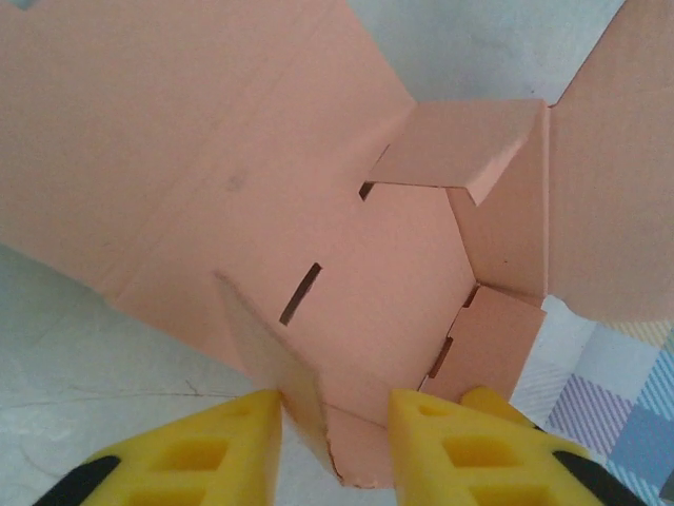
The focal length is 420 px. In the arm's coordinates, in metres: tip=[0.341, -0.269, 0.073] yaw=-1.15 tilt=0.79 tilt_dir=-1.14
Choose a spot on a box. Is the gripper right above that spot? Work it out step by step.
Box: pixel (369, 232)
Going straight down, the gripper lands at: (217, 323)
Error right in the picture: about 0.063 m
Error up in the picture: about 0.013 m
Picture right, in the arm's axes = (cos(yaw), sin(yaw)) = (cos(-1.15), sin(-1.15)) = (0.408, -0.913)
Picture up, in the arm's axes = (-sin(yaw), cos(yaw)) = (0.913, 0.408)
Move = error right * picture right + error up * picture up = 0.063 * (0.408, -0.913) + 0.013 * (0.913, 0.408) = (0.038, -0.052) m
Goal = tip + move = (0.341, -0.269) + (0.038, -0.052) = (0.379, -0.321) m
Distance to move = sqrt(0.038^2 + (-0.052)^2) = 0.064 m
Lined up (within 0.02 m)? 0.064 >= 0.02, so no
